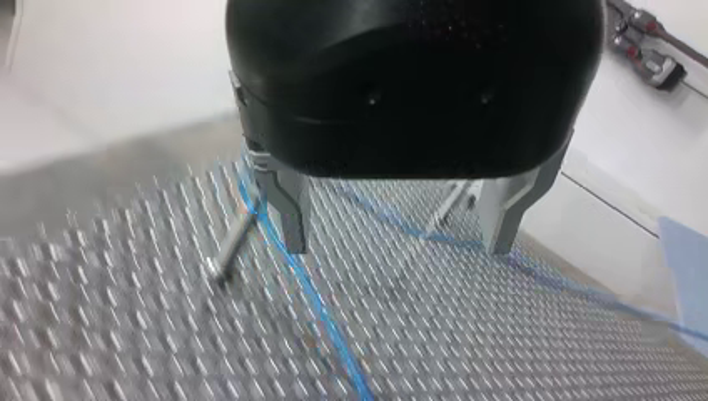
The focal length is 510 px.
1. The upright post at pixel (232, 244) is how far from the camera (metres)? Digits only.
0.32
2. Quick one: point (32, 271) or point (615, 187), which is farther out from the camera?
point (615, 187)
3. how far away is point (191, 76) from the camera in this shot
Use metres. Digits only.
1.34
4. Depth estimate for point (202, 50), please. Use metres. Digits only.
1.30
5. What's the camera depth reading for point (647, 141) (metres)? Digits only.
1.32
